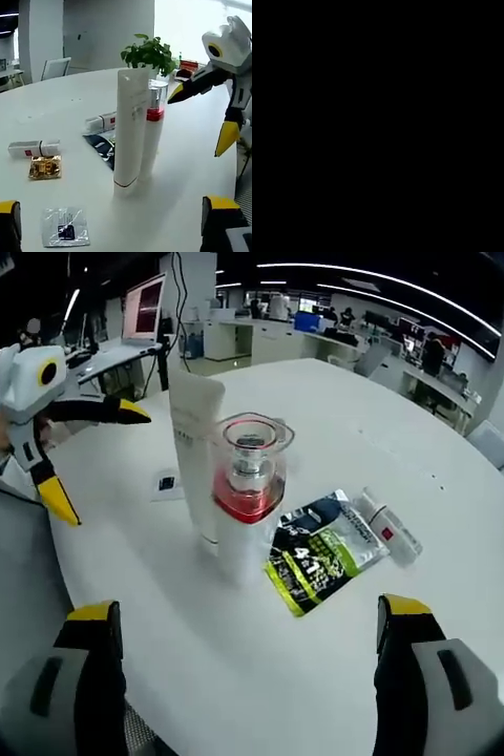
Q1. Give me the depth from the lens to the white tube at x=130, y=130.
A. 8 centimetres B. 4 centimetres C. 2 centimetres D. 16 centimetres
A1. D

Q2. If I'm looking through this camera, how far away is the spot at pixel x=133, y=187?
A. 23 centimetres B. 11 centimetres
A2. A

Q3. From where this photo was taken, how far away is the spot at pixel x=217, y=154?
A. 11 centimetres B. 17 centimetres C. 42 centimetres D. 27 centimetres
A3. B

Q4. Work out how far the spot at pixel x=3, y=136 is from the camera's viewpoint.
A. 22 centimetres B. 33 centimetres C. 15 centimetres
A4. B

